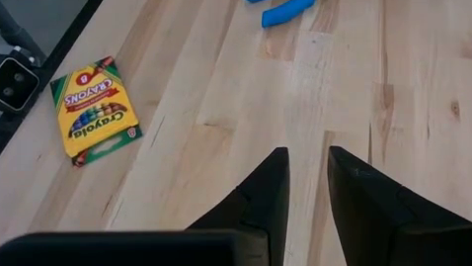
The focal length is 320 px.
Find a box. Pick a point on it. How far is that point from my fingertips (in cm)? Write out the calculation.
Where the fingertips would meet: at (315, 164), depth ≈ 10.9 cm
Box: at (98, 121), depth ≈ 32.8 cm
Ahead = object depth - fingertip depth = 32.8 - 10.9 = 21.9 cm
Right of the fingertips ≈ -20.0 cm
Down from the fingertips ≈ -0.6 cm
Total distance = sqrt(ahead^2 + right^2 + down^2) = sqrt(21.9^2 + (-20.0)^2 + (-0.6)^2) = 29.7 cm
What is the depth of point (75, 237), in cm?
3.5
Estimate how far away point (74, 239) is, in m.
0.04
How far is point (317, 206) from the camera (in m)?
0.29
